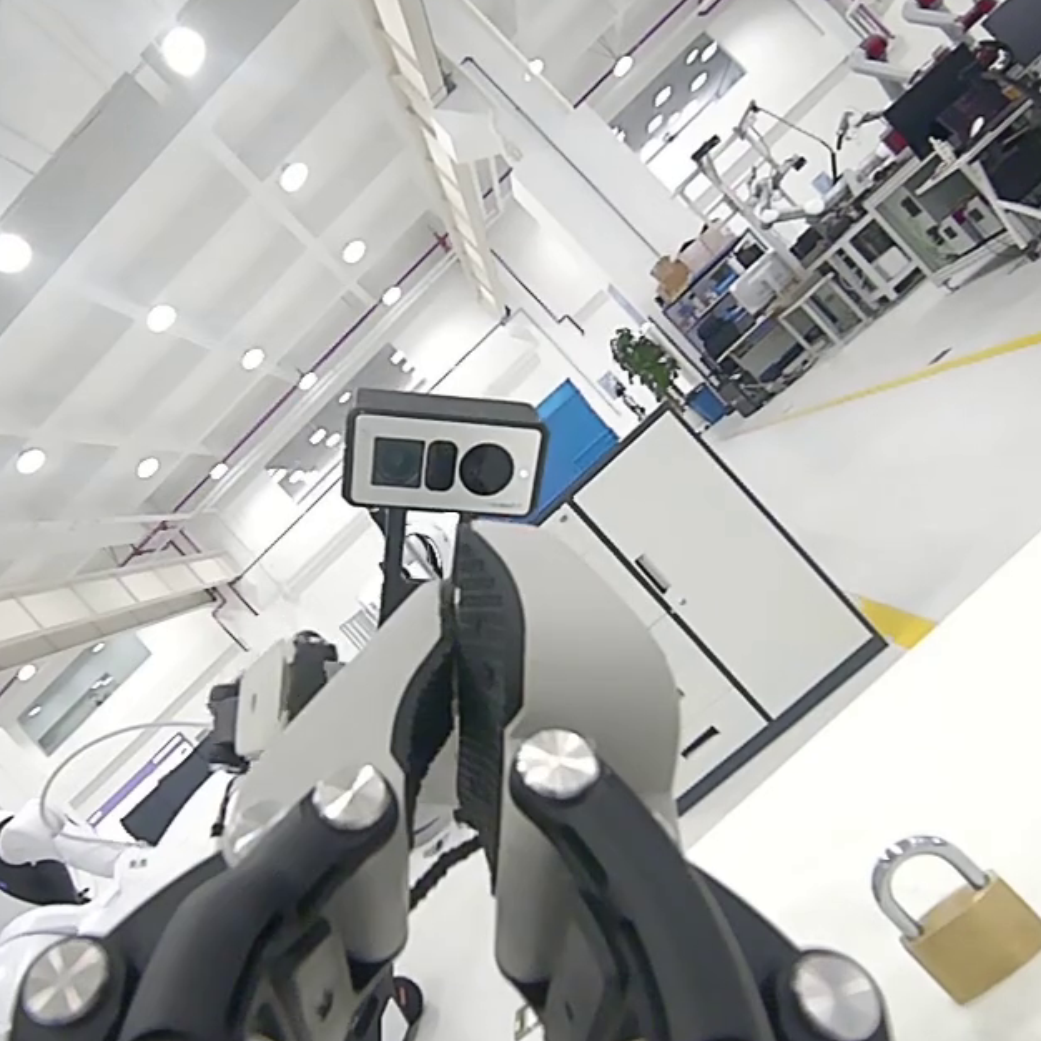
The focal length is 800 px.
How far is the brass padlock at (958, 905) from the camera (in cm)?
29.7
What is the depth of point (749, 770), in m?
2.228
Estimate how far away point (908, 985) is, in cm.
31.4
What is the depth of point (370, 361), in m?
6.661
